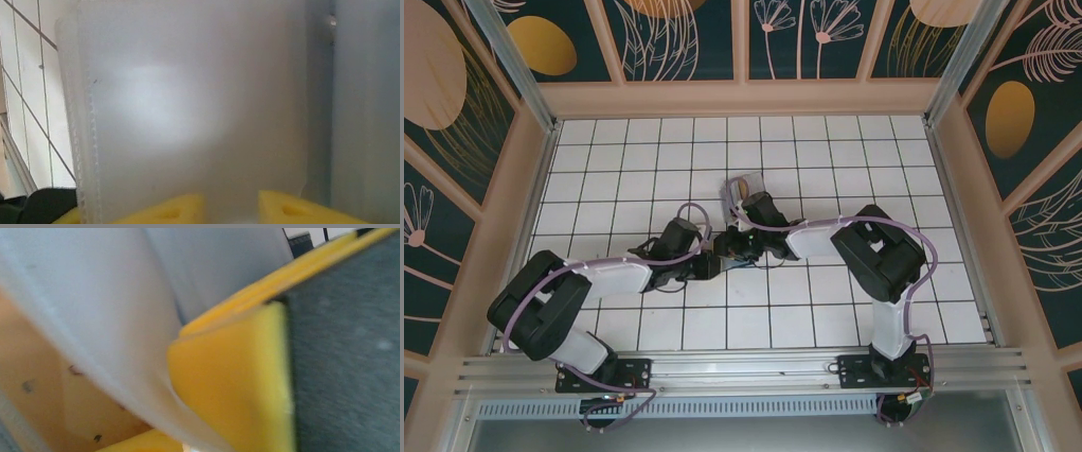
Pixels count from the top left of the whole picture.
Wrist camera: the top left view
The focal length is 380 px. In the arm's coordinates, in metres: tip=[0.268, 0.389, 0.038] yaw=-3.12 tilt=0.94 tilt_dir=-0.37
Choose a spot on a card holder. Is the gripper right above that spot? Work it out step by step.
Card holder: pixel (194, 96)
Where the gripper would land: (232, 211)
Offset right in the picture ≈ -0.008 m
Offset up in the picture ≈ 0.028 m
Picture right, in the arm's axes = (cos(yaw), sin(yaw)) = (cos(-3.12), sin(-3.12)) = (-1.000, -0.022)
Picture up, in the arm's axes = (-sin(yaw), cos(yaw)) = (0.022, -1.000)
Move = offset right × picture right + offset up × picture up = -0.008 × (-1.000, -0.022) + 0.028 × (0.022, -1.000) = (0.009, -0.028) m
Target = tip + move = (0.268, 0.389) + (0.009, -0.028) = (0.277, 0.361) m
Distance to move = √(0.009² + (-0.028)²) = 0.029 m
Lined up (within 0.02 m)? 0.029 ≥ 0.02, so no
